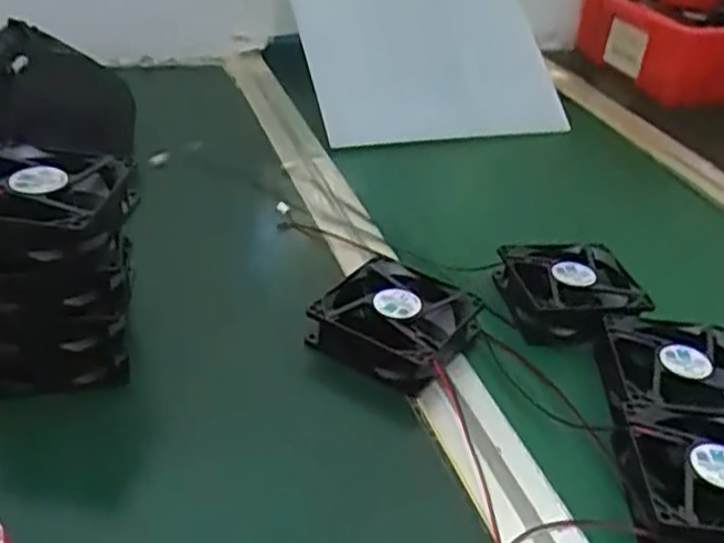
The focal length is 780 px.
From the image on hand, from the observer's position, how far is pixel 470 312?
462 mm

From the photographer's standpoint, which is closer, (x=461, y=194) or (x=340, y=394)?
(x=340, y=394)

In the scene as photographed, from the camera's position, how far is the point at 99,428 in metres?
0.429

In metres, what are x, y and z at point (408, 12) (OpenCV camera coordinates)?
(0.053, -0.294, 0.886)

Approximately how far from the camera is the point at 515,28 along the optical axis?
111.0cm

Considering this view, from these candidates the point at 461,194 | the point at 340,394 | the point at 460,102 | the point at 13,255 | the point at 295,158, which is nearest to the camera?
the point at 13,255

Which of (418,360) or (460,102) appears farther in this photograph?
(460,102)

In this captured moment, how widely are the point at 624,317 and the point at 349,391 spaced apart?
0.566 ft

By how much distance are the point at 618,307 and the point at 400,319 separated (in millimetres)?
138

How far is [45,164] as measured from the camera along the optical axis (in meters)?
0.409

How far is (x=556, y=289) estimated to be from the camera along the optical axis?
49.7cm

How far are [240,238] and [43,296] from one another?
26.3 cm

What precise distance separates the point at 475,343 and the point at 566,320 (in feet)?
0.199

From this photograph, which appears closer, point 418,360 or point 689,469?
point 689,469

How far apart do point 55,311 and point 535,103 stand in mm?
1043

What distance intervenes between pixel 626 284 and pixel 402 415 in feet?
0.592

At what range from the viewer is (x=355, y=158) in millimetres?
700

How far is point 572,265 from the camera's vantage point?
1.682ft

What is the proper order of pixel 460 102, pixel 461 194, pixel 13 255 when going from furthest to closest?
1. pixel 460 102
2. pixel 461 194
3. pixel 13 255

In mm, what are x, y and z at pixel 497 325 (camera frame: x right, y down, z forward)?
(83, 33, 476)

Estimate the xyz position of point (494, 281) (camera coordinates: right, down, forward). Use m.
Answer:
(0.093, 0.007, 0.542)

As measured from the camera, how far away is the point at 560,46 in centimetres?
97.1

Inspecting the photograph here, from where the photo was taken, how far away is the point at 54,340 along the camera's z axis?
0.396 metres
